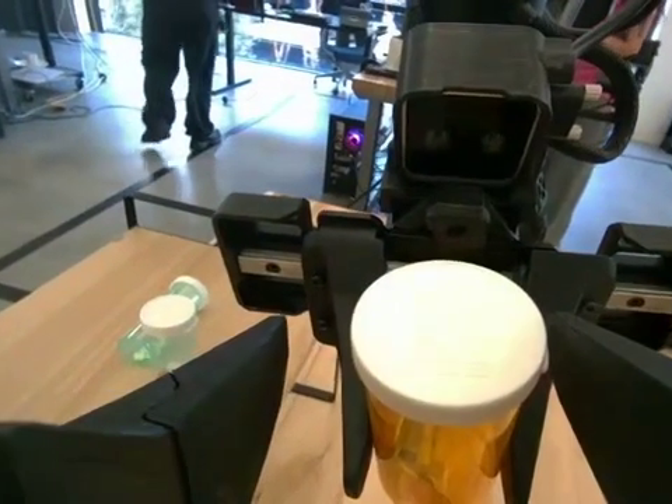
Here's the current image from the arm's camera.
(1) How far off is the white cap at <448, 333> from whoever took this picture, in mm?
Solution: 98 millimeters
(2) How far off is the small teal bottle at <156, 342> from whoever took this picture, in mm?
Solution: 225 millimeters
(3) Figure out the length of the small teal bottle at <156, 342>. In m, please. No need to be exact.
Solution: 0.06 meters
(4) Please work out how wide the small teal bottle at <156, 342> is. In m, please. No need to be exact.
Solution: 0.03 meters
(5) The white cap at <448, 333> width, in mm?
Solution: 41 millimeters
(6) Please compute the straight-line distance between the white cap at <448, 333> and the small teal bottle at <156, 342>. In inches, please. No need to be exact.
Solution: 7 inches
